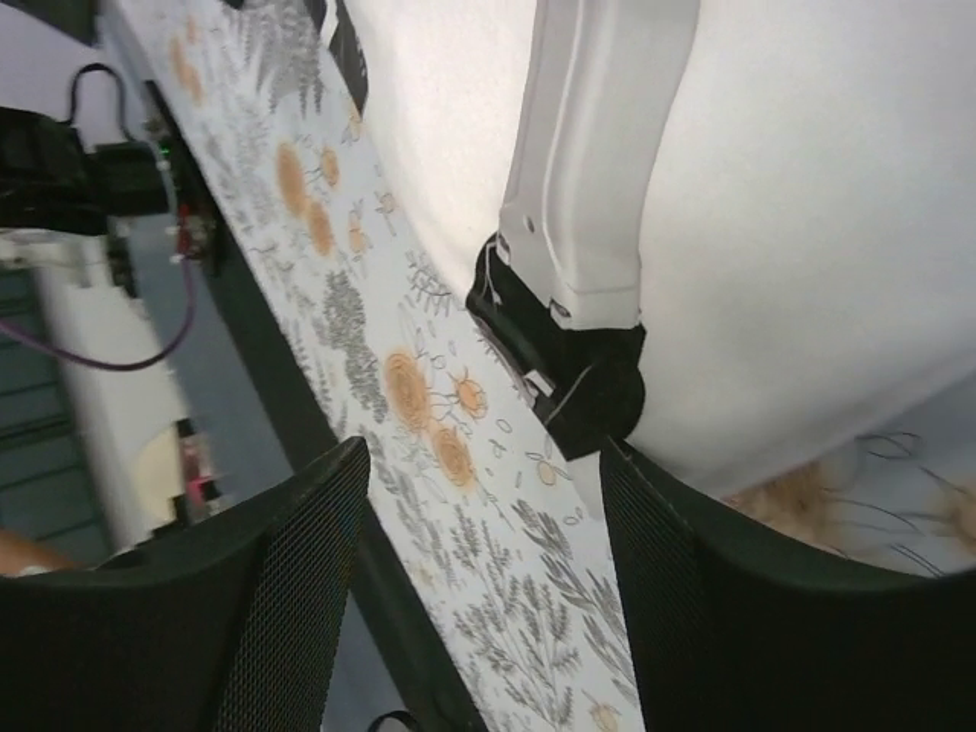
gripper lateral delta to the shirt near column 793, row 231 ... Right by 5.4 centimetres
the black-cuffed sleeve near column 580, row 351 side relative to gripper (left/right) ... Right
depth of the black-cuffed sleeve near column 580, row 351 ... 14.4 centimetres
